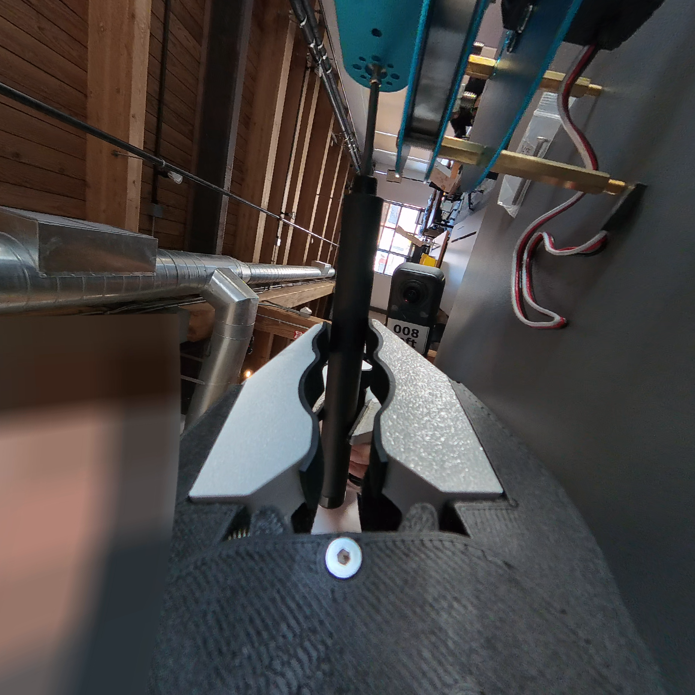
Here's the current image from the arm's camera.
Now find how far the thin shaft at (373, 117) is from the teal plate at (375, 39). Use centimeters. Answer: Around 2 centimeters, point to point.
The teal plate at (375, 39) — depth in centimeters? Answer: The teal plate at (375, 39) sits about 10 centimeters away.
What depth does the camera see the thin shaft at (373, 117) at in centimeters? Answer: Maybe 11 centimeters.
The surface at (555, 295) is how far from the camera in centimeters? Answer: I'd estimate 12 centimeters.
Say whether the surface at (160, 118) sits closer to the lens than the surface at (438, 146) does. Return a boolean. Answer: false
Checking: how far is the surface at (272, 256) from my camera right now in centimeters? Answer: Approximately 483 centimeters.
Give me the depth of the surface at (363, 42). Use centimeters. Answer: The camera is 10 centimeters from the surface at (363, 42).
